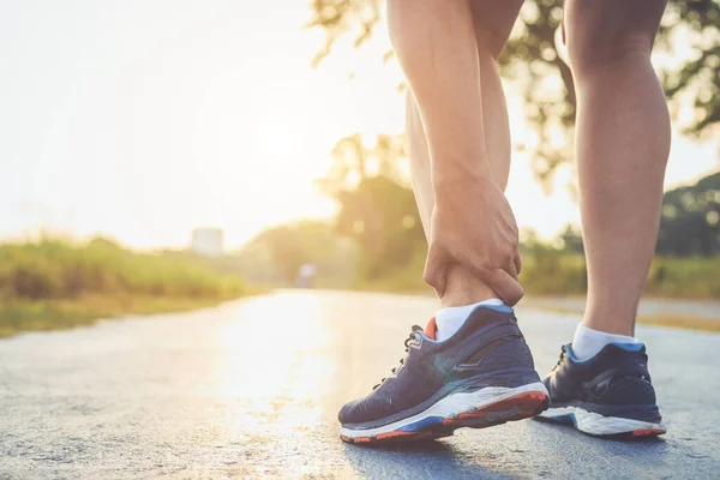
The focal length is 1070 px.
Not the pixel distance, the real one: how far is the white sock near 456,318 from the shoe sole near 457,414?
around 0.4 ft

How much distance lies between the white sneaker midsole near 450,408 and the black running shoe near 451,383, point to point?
around 0.1 ft

